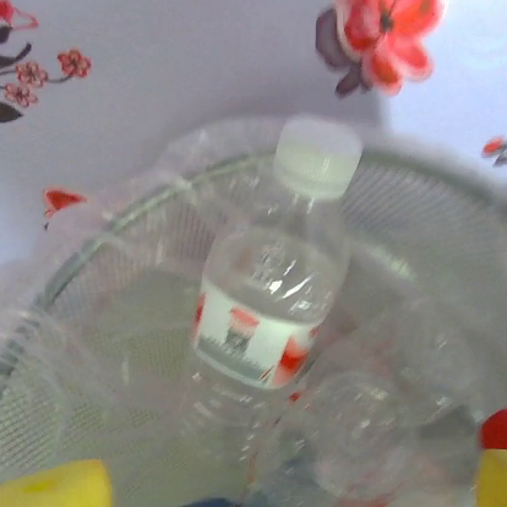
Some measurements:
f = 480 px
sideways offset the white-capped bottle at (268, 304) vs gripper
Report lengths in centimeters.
0.8 centimetres left.

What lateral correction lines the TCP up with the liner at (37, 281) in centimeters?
11.8 centimetres left.

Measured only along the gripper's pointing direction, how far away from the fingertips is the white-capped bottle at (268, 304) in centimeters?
11.7 centimetres.

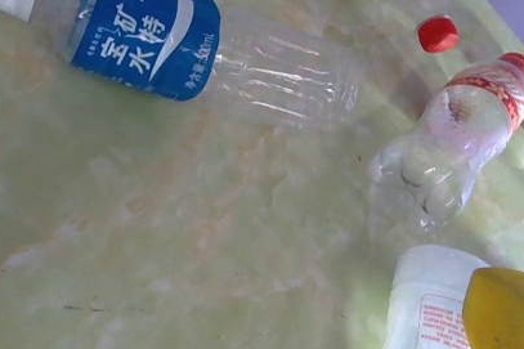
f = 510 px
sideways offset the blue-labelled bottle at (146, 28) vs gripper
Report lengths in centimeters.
4.0 centimetres left.

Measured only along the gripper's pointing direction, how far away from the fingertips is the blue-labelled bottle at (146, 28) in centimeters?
16.7 centimetres.

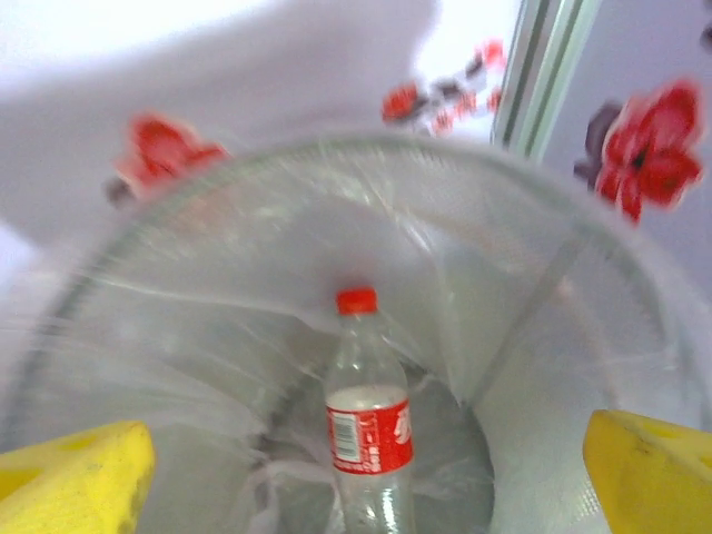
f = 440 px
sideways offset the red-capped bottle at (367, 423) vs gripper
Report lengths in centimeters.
0.4 centimetres right.

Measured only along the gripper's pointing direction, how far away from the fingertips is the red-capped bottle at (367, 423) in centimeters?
15.8 centimetres.

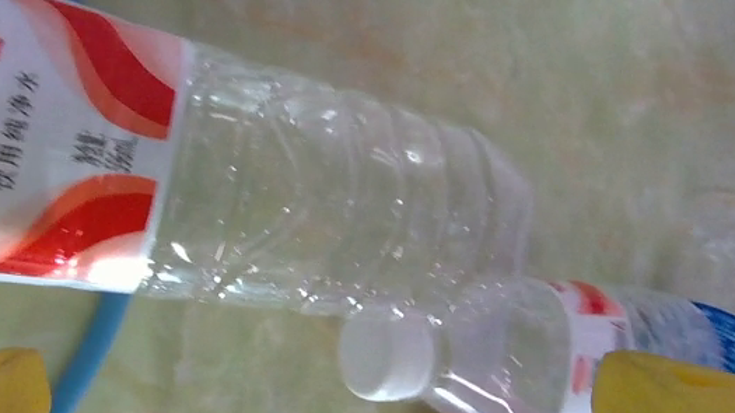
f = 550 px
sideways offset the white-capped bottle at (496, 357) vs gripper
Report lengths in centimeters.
6.3 centimetres right.

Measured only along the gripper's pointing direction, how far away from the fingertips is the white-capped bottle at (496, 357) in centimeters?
7.0 centimetres.

